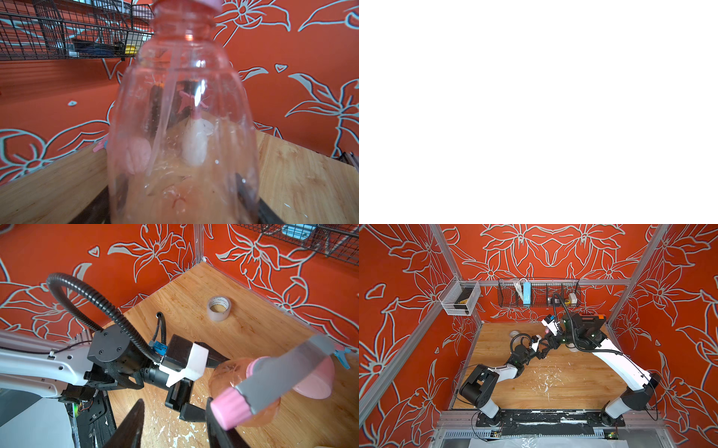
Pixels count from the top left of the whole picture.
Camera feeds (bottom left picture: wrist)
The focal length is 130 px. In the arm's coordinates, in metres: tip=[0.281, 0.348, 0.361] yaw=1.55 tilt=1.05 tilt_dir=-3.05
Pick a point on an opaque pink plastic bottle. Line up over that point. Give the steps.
Opaque pink plastic bottle: at (314, 385)
Going straight down, the gripper lands at: (189, 412)
Gap right in the picture ≈ 0.288 m
Gap up in the picture ≈ 0.058 m
Picture right, in the arm's axes = (cos(yaw), sin(yaw)) = (cos(1.55), sin(1.55)) = (0.021, 1.000)
Picture up, in the arm's axes = (-sin(yaw), cos(yaw)) = (-1.000, 0.021)
Move = gap right · picture right + gap up · picture up = 0.288 · (0.021, 1.000) + 0.058 · (-1.000, 0.021) = (-0.052, 0.289) m
Target = tip + move = (0.281, 0.348) + (-0.052, 0.289) = (0.229, 0.637) m
Distance to move = √((-0.052)² + 0.289²) = 0.294 m
Lined up before moving (within 0.02 m)? 0.294 ≥ 0.02, so no
